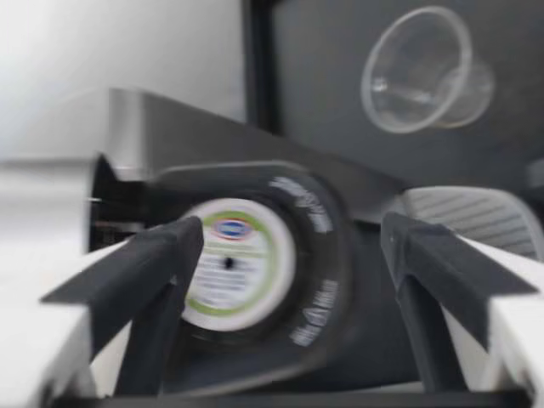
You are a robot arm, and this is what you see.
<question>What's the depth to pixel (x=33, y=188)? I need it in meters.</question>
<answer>0.195</answer>
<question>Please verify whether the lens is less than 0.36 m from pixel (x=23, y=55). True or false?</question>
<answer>False</answer>
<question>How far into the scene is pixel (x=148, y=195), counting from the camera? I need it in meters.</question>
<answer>0.253</answer>
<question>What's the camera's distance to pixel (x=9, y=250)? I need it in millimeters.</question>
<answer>190</answer>
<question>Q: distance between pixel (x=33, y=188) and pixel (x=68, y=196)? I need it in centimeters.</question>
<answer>1.3</answer>
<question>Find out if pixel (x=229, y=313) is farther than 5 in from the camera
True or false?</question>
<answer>True</answer>
